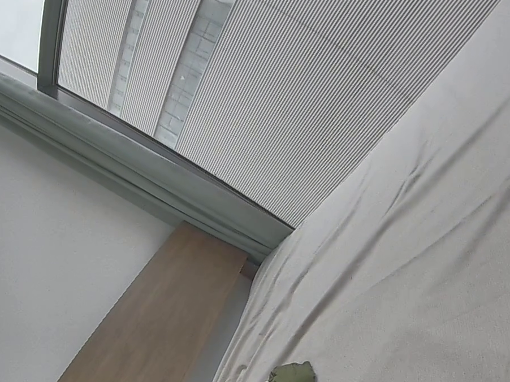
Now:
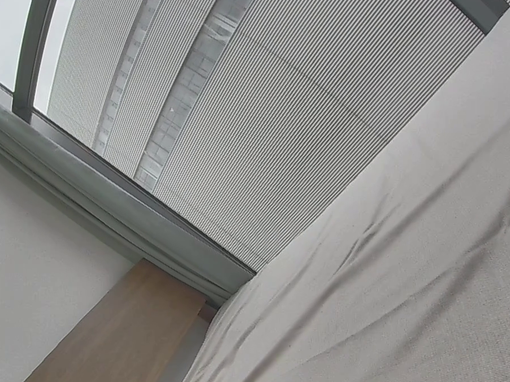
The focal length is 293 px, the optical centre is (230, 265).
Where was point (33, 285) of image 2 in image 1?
[81, 254]
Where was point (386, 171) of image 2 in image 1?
[422, 120]
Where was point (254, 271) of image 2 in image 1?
[292, 226]
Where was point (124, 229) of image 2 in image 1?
[164, 194]
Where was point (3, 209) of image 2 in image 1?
[41, 186]
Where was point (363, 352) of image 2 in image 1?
[427, 268]
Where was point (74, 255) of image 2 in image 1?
[116, 223]
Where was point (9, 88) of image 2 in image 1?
[32, 69]
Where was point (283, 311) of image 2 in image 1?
[337, 252]
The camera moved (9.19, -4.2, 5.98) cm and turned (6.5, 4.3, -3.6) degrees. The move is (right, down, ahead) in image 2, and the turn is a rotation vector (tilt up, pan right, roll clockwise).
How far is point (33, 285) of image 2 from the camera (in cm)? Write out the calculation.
In image 1: (81, 254)
Lens distortion: too large to triangulate
Depth ≈ 114.1 cm
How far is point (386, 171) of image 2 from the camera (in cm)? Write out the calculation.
In image 1: (422, 120)
Lens distortion: too large to triangulate
Depth ≈ 66.0 cm
